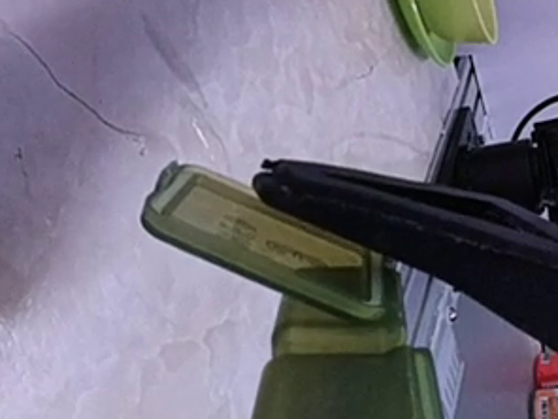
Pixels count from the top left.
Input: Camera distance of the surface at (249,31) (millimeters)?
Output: around 260 mm
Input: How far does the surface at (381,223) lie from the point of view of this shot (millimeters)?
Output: around 108 mm
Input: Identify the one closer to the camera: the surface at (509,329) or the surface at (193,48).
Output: the surface at (193,48)
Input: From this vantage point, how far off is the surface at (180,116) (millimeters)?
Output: around 212 mm
